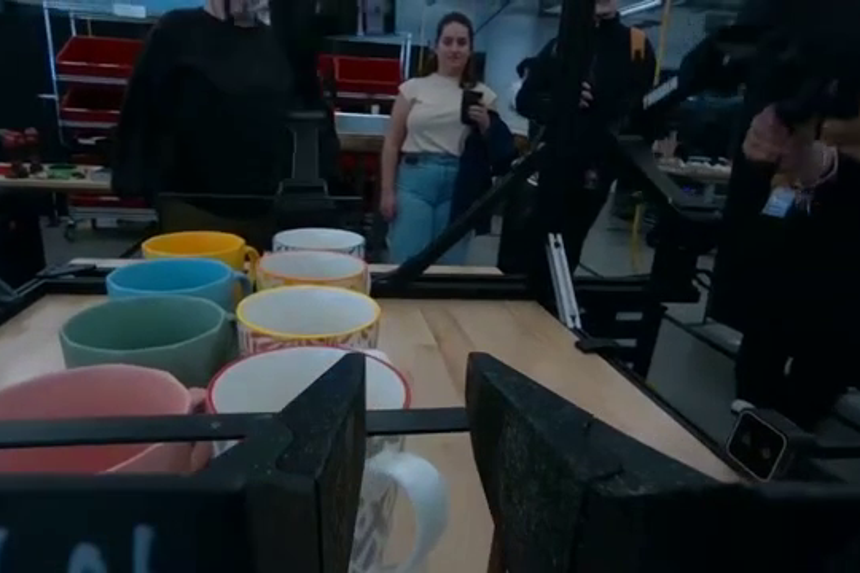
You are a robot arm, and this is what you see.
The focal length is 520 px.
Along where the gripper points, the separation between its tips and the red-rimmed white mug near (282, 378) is 11.3 cm.
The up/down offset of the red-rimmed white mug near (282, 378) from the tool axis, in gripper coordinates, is 6.3 cm down.
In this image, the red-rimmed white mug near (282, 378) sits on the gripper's left.
